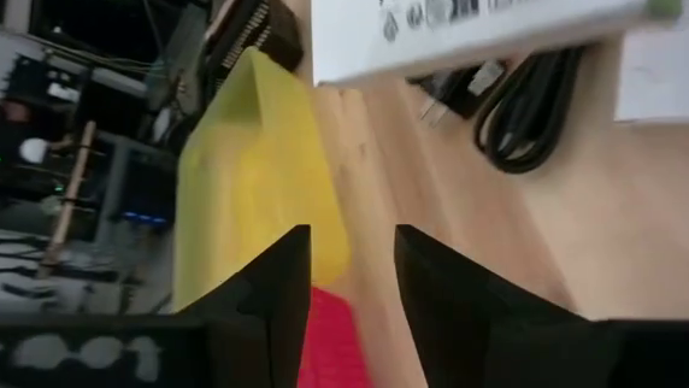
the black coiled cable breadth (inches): 1.3
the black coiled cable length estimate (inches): 2.4
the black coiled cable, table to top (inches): 1.1
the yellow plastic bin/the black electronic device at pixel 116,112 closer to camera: yellow plastic bin
